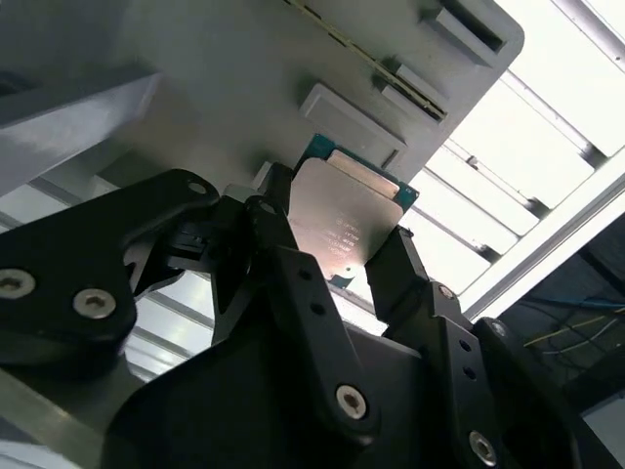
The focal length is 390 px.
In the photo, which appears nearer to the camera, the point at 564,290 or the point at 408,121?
the point at 408,121

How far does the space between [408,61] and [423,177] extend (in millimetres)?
66

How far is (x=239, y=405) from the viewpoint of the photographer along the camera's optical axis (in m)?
0.062

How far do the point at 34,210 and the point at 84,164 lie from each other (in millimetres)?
55

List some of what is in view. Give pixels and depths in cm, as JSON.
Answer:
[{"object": "cpu", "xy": [347, 220], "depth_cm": 14.2}]

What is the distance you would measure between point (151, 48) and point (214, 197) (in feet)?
0.414

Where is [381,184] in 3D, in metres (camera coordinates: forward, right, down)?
(0.138, 0.025, -0.017)

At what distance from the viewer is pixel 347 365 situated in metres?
0.068

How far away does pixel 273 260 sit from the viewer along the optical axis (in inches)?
3.41

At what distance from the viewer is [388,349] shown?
8.8 centimetres

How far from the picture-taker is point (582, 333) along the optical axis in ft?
4.390

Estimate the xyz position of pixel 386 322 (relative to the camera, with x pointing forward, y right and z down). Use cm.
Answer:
(12.9, 2.5, 3.0)

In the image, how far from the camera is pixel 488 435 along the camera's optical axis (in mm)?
69

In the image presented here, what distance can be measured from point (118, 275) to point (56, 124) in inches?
3.38

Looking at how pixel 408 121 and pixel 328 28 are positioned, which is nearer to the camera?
pixel 328 28

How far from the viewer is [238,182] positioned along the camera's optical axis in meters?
0.221

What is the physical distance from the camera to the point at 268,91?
197 mm

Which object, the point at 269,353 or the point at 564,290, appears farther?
the point at 564,290
